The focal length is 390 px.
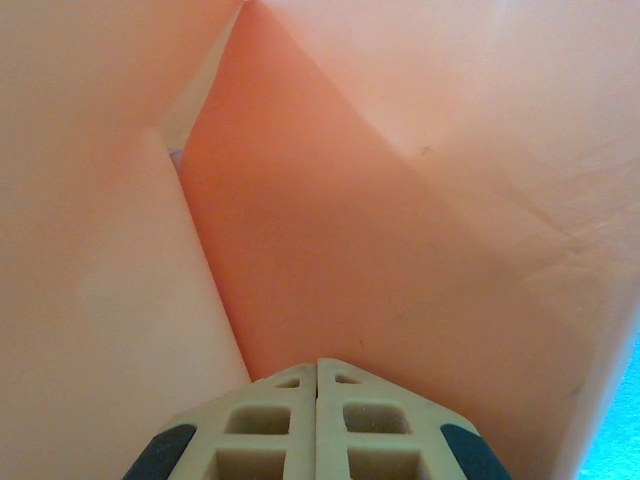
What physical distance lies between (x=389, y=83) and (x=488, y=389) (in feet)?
0.196

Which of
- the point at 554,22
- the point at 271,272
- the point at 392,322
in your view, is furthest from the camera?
the point at 271,272

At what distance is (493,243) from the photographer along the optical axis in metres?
0.066

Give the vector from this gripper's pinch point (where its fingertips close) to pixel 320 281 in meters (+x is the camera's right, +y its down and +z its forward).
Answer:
(0.000, -0.023, 0.001)

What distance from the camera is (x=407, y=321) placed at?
0.079 metres

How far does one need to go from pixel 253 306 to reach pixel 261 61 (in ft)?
0.225

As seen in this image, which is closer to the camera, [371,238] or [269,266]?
[371,238]

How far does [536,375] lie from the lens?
2.48 inches

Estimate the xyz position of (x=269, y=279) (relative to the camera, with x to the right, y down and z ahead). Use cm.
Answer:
(-1.3, 1.2, 11.0)

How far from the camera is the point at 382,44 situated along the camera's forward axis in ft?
0.256

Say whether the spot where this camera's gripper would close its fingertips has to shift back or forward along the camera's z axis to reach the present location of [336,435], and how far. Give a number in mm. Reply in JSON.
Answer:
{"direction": "back", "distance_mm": 33}

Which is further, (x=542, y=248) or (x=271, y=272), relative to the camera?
(x=271, y=272)

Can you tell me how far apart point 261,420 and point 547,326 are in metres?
0.052

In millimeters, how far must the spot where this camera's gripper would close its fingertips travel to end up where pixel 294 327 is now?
16

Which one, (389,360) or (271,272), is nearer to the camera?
(389,360)

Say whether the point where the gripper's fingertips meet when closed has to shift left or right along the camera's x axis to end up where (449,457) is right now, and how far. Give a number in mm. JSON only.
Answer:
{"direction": "right", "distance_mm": 18}

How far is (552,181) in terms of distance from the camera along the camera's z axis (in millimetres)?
60

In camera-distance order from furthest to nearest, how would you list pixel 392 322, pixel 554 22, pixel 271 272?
pixel 271 272
pixel 392 322
pixel 554 22

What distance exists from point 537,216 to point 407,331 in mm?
33

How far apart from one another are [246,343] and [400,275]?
6.3 centimetres

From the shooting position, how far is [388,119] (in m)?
0.078

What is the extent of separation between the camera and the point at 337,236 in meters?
0.090

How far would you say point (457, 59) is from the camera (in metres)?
0.068

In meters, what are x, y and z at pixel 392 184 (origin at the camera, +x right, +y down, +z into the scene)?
(0.015, -0.011, 0.079)

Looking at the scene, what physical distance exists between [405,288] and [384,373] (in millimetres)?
20

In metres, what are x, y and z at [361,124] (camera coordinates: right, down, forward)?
(0.009, -0.024, 0.083)

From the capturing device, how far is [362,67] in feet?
0.268
